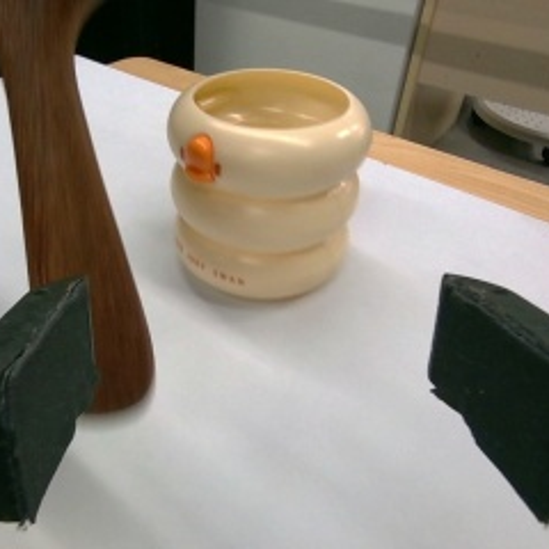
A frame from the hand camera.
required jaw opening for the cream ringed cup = 95 mm
